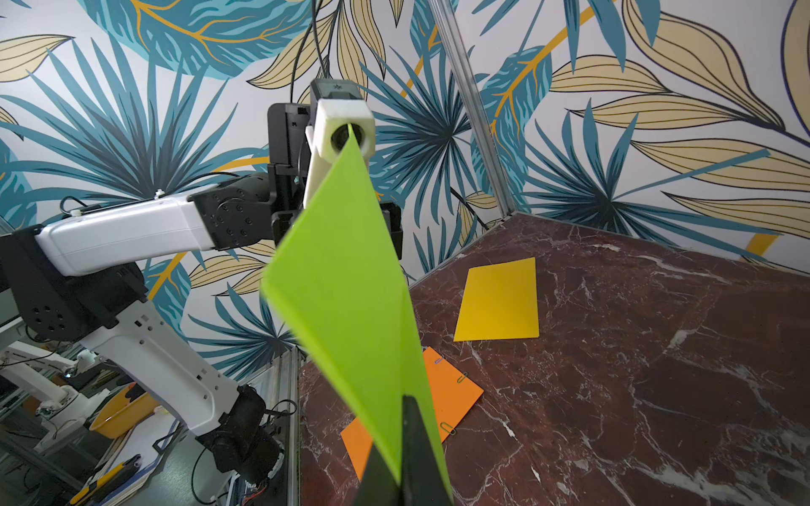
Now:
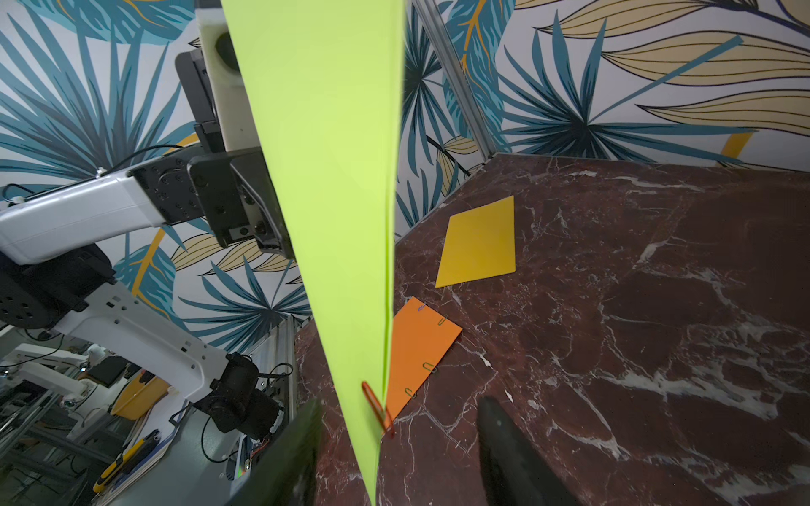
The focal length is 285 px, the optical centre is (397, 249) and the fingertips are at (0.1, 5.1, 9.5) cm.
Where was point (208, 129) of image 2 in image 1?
[280, 171]
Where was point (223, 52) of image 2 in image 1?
[336, 137]
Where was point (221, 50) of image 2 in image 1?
[335, 136]
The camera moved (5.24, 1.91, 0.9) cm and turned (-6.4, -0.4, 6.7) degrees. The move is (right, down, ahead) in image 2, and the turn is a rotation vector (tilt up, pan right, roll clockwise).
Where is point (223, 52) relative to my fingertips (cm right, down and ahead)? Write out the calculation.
Match in image 1: (336, 137)
Lens distortion: small
Corrected for the turn = (336, 137) rotated by (6.4, 0.4, -6.7) degrees = (320, 107)
Shift in x = 320 − 223 = 97 px
Pixels from centre = 320 − 397 = -77 px
Depth = (focal length × move right − pixels from centre × move ahead) / shift = (285 × 5.24 − (-77) × 0.9) / 97 = (1493.4 − (-69.3)) / 97 = 1562.7 / 97 = 16.1 cm
Right of the camera ≈ -9.9 cm
Down from the camera ≈ -10.4 cm
From the fingertips = (right, down, depth) − fingertips = (-9.9, -10.4, 16.1) − (0.1, 5.1, 9.5) = (-10.0, -15.5, 6.6) cm
Is that point where the fingertips would close? no
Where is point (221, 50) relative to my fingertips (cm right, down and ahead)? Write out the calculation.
Match in image 1: (335, 136)
Lens distortion: small
Corrected for the turn = (335, 136) rotated by (6.4, 0.4, -6.7) degrees = (319, 106)
Shift in x = 319 − 221 = 98 px
Pixels from centre = 319 − 397 = -78 px
Depth = (focal length × move right − pixels from centre × move ahead) / shift = (285 × 5.24 − (-78) × 0.9) / 98 = (1493.4 − (-70.2)) / 98 = 1563.6 / 98 = 16.0 cm
Right of the camera ≈ -10.0 cm
Down from the camera ≈ -10.5 cm
From the fingertips = (right, down, depth) − fingertips = (-10.0, -10.5, 16.0) − (0.1, 5.1, 9.5) = (-10.1, -15.6, 6.5) cm
Is that point where the fingertips would close? no
